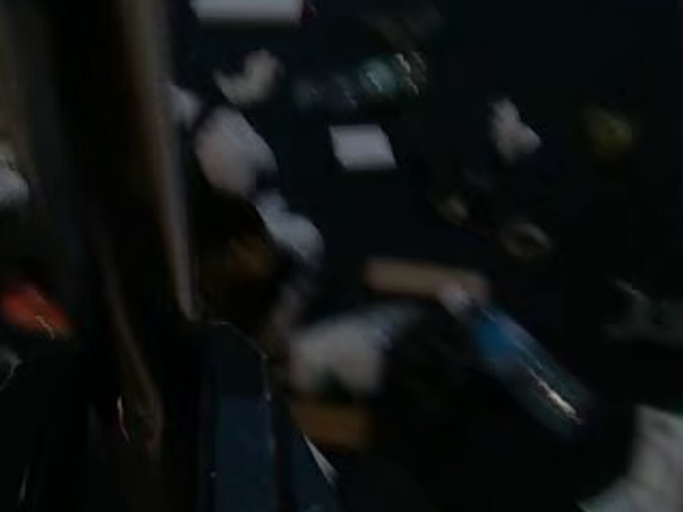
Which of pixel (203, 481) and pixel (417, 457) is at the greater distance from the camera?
pixel (417, 457)
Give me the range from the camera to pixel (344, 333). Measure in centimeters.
approximately 87.8 cm
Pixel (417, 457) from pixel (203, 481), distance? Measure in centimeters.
approximately 81.0 cm
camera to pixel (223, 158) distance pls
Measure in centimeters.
approximately 107.0 cm
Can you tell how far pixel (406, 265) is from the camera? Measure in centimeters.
approximately 102.6 cm
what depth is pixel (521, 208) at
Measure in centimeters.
approximately 109.8 cm
